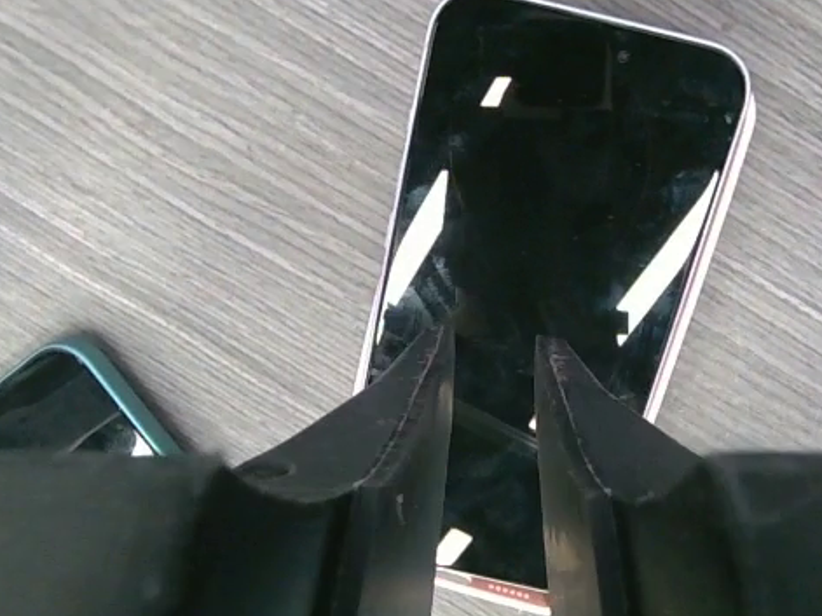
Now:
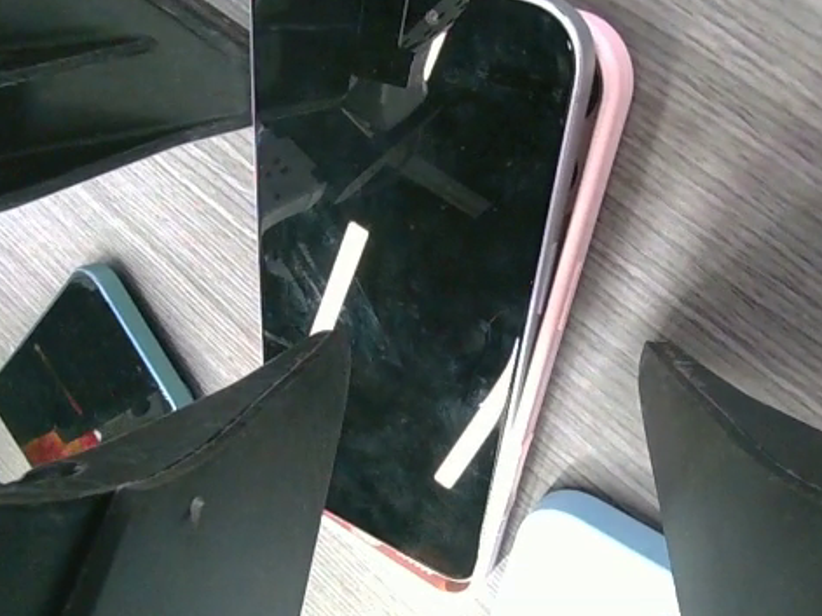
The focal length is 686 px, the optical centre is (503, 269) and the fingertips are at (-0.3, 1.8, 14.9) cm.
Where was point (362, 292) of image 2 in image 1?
[504, 307]
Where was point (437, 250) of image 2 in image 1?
[599, 256]
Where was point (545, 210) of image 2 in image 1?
[706, 213]
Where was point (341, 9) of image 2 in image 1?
[533, 46]
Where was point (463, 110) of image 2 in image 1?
[642, 133]
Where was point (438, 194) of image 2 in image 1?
[607, 206]
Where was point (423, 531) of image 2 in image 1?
[533, 550]
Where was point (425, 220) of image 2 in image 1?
[590, 230]
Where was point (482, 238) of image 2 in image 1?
[647, 241]
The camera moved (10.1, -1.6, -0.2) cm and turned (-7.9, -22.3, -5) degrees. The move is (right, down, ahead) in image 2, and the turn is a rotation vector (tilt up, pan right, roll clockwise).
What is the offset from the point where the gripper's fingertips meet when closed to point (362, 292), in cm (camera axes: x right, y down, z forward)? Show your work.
Same point in image 1: (504, 307)
Lens distortion: small
Corrected for the turn = (504, 307) rotated by (7.9, 22.3, 5) degrees = (787, 223)
Parallax in x = 787 - 362 = 425 px
Pixels from centre = 787 - 503 = 284 px
Depth = (focal length · move right - pixels from centre · move ahead) / parallax = (686 · 10.1 - 284 · (-0.2)) / 425 = (6928.6 - (-56.8)) / 425 = 6985.4 / 425 = 16.4 cm
Right of the camera = (x - centre x) · depth / focal length = (362 - 503) · 16.4 / 686 = -3.4 cm
Down from the camera = (y - centre y) · depth / focal length = (292 - 269) · 16.4 / 686 = 0.5 cm
Offset = (right, down, depth) - fingertips = (-3.4, 0.5, 16.4) - (-0.3, 1.8, 14.9) = (-3.1, -1.3, 1.5) cm
Between the fingers? no
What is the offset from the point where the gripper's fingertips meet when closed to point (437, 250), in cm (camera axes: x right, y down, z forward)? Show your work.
Same point in image 1: (599, 256)
Lens distortion: small
Corrected for the turn = (599, 256) rotated by (7.9, 22.3, 5) degrees = (912, 173)
Parallax in x = 912 - 437 = 475 px
Pixels from centre = 912 - 503 = 409 px
Depth = (focal length · move right - pixels from centre · move ahead) / parallax = (686 · 10.1 - 409 · (-0.2)) / 475 = (6928.6 - (-81.8)) / 475 = 7010.4 / 475 = 14.8 cm
Right of the camera = (x - centre x) · depth / focal length = (437 - 503) · 14.8 / 686 = -1.4 cm
Down from the camera = (y - centre y) · depth / focal length = (250 - 269) · 14.8 / 686 = -0.4 cm
Offset = (right, down, depth) - fingertips = (-1.4, -0.4, 14.8) - (-0.3, 1.8, 14.9) = (-1.1, -2.2, -0.1) cm
Between the fingers? no
